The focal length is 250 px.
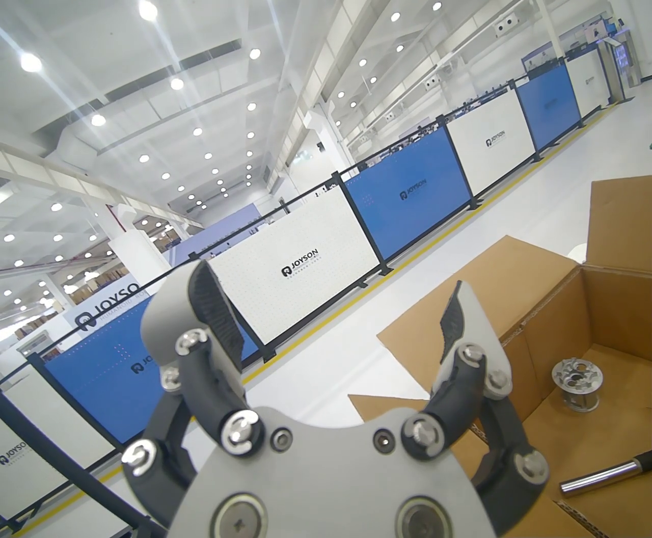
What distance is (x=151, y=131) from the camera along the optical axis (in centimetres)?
836.9

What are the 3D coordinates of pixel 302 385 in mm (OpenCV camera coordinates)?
(-211, 825, 1713)

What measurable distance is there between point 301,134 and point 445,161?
35.192 feet

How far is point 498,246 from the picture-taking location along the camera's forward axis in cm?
42.3

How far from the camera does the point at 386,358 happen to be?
60.32 inches

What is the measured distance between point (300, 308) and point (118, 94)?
358.41 inches

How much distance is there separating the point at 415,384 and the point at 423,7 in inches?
478.66

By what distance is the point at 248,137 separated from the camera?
11.75 m

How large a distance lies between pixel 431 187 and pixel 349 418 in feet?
8.12

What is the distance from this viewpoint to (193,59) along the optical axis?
693.9 centimetres

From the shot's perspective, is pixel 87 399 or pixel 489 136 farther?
pixel 489 136

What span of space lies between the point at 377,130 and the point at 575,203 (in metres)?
12.20

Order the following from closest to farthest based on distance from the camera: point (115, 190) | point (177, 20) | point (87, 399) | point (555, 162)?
point (87, 399) < point (555, 162) < point (177, 20) < point (115, 190)

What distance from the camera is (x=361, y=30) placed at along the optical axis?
7757mm

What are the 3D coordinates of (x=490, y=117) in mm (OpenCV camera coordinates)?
(1931, -1870, 2870)

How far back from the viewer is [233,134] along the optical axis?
10884 mm

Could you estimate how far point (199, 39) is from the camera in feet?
21.05

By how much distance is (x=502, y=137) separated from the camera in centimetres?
296.0

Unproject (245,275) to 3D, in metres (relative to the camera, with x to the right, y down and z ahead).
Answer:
(-0.800, 0.054, 2.227)

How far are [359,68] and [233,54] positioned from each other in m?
4.88

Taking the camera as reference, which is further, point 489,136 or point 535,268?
point 489,136

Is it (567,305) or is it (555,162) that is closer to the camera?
(567,305)

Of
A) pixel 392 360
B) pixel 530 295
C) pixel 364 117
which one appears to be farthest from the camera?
pixel 364 117
